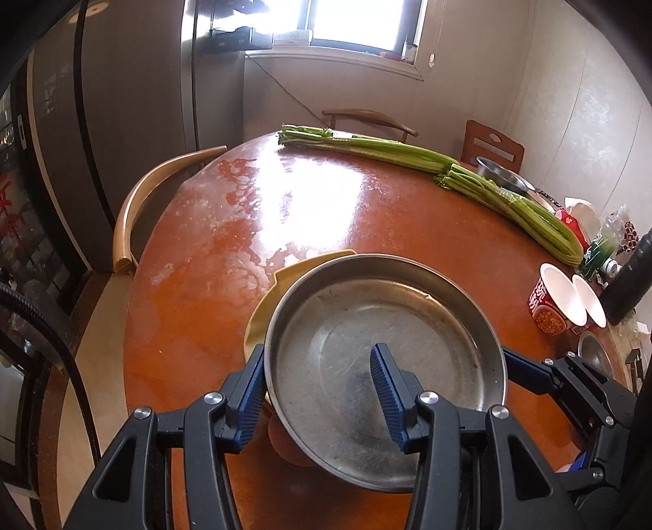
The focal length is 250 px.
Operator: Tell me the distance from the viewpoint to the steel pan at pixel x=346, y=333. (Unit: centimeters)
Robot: 14.2 centimeters
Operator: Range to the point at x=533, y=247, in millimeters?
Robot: 381 millimeters
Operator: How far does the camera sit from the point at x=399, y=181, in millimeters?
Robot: 431 millimeters
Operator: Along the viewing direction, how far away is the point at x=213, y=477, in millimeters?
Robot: 44 millimeters
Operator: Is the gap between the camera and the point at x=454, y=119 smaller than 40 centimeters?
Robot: no
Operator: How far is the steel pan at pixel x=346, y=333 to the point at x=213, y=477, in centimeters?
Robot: 10.8 centimeters
